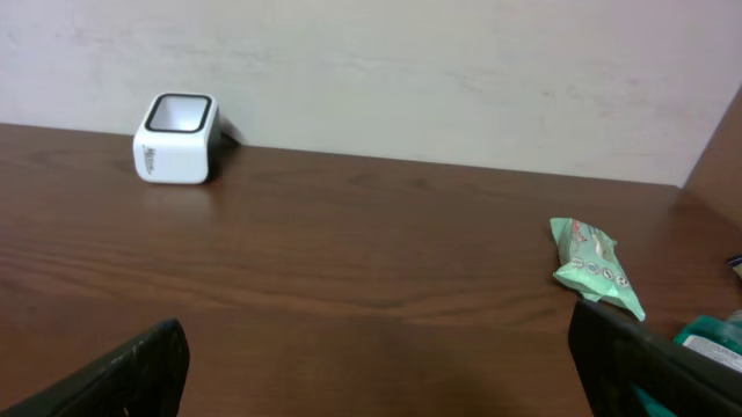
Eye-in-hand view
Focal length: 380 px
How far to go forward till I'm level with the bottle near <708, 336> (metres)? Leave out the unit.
0.158
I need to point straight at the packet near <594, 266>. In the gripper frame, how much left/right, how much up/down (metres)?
0.219 right, 0.133 down
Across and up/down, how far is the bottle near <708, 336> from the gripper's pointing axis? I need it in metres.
0.271 right, 0.147 down
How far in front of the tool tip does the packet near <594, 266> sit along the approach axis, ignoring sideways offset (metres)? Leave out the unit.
0.237
